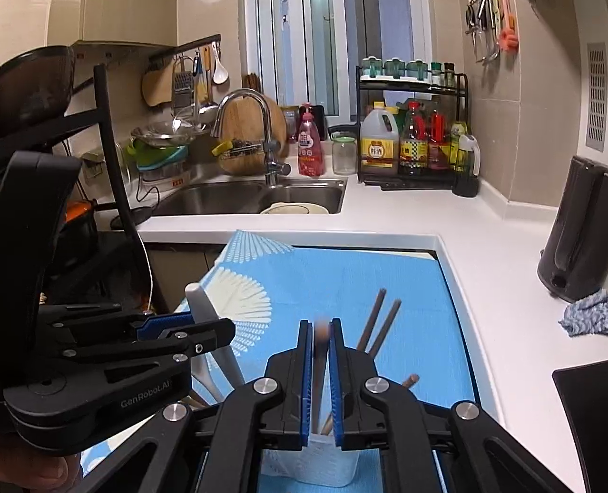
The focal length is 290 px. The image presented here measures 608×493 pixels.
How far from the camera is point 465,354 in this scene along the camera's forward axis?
1.224 ft

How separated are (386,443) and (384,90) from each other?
1127 millimetres

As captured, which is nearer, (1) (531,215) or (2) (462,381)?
(2) (462,381)

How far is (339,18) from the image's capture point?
37.11 inches

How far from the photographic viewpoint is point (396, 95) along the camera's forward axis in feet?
3.111

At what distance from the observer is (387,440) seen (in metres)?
0.059

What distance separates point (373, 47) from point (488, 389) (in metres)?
1.231

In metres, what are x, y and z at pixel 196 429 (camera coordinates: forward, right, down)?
(0.063, -0.030, 0.048)

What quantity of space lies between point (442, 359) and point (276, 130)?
3.143ft

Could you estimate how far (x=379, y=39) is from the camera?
0.958 metres

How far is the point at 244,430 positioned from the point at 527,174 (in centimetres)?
82.8

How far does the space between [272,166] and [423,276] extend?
28.20 inches

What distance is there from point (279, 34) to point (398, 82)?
59.8 centimetres

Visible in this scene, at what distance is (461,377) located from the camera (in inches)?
13.30

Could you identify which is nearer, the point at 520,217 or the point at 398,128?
the point at 520,217

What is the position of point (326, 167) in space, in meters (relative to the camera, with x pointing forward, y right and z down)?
(1.154, 0.089, -0.319)

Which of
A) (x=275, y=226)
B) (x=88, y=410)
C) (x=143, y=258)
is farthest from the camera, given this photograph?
(x=143, y=258)

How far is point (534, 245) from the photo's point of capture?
1.751ft

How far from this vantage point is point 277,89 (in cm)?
115.8

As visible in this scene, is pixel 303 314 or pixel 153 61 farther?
pixel 153 61

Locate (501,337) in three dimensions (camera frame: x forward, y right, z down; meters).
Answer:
(0.324, 0.274, 0.125)

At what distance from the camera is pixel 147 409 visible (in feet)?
0.273

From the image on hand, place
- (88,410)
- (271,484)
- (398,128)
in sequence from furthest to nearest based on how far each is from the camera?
(398,128) > (271,484) > (88,410)
